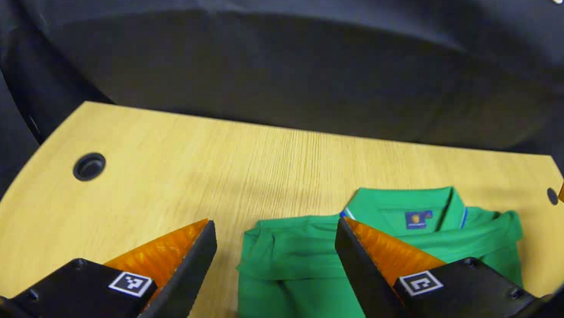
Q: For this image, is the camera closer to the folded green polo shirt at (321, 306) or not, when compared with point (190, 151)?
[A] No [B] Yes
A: [B]
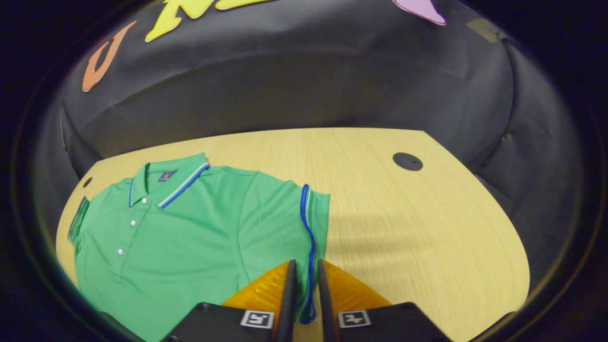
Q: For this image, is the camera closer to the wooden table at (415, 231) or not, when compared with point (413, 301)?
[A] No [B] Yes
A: [A]
